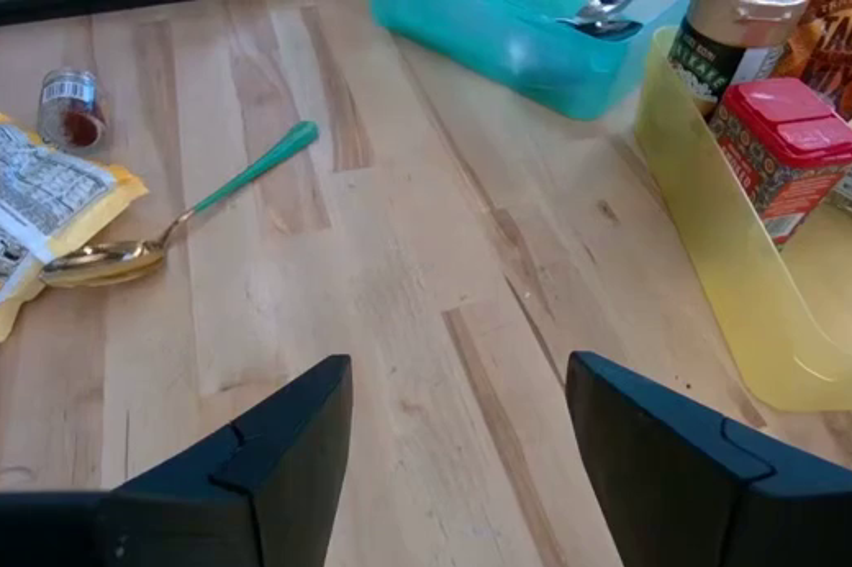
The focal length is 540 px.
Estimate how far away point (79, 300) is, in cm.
30.1
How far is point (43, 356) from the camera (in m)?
0.28
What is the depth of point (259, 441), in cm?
7.0
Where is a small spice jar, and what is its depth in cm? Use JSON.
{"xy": [69, 105], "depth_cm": 36.4}
